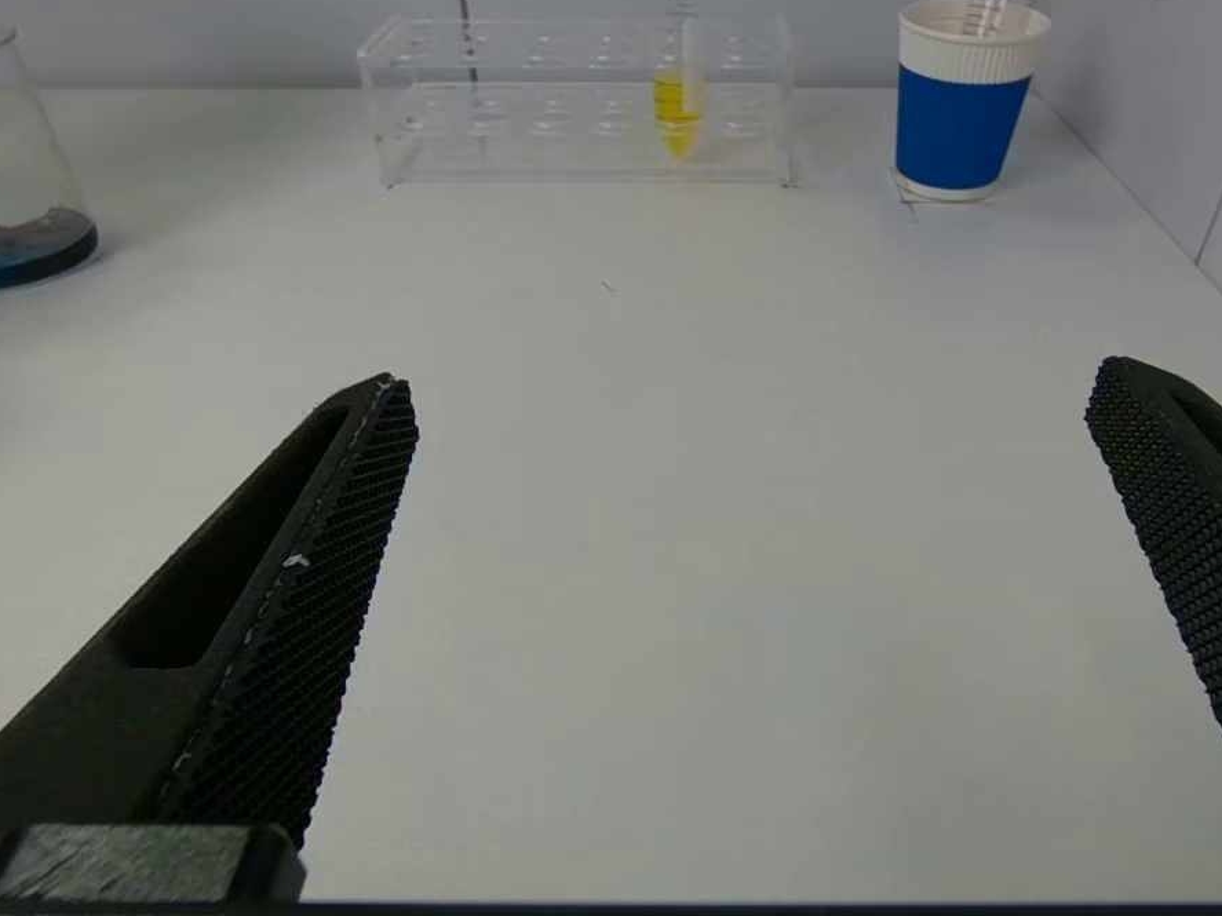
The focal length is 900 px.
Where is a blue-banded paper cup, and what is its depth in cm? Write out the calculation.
Pixel: (967, 73)
Edges: (969, 199), (974, 36)
Span in pixels = sqrt((974 - 969)^2 + (199 - 36)^2) = 163 px
Actual span: about 8.9 cm
Depth = focal length * actual span / span in pixels = 900 * 8.9 / 163 = 49.1 cm
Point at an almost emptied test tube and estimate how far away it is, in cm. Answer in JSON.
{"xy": [679, 80], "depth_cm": 49.3}
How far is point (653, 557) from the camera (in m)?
0.293
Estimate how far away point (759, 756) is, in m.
0.237
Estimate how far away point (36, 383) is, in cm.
36.8
